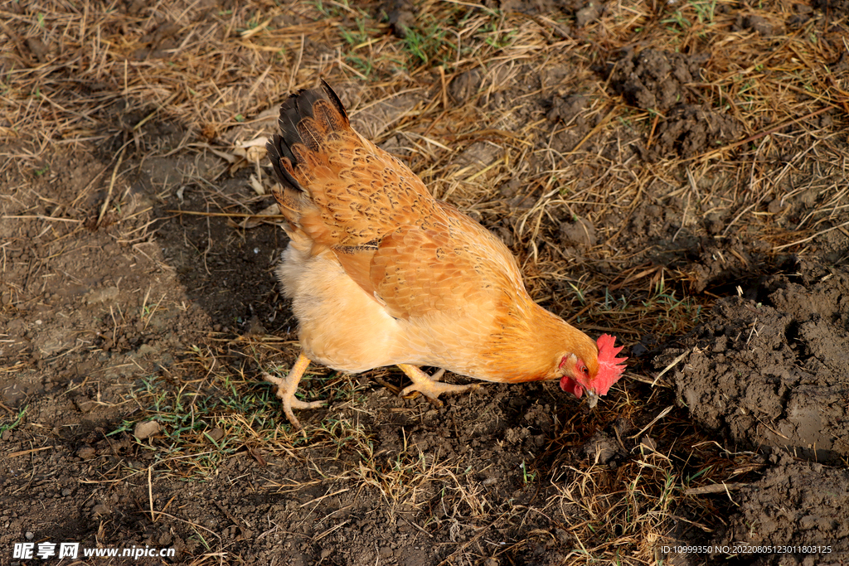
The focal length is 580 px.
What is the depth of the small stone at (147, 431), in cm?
304.5
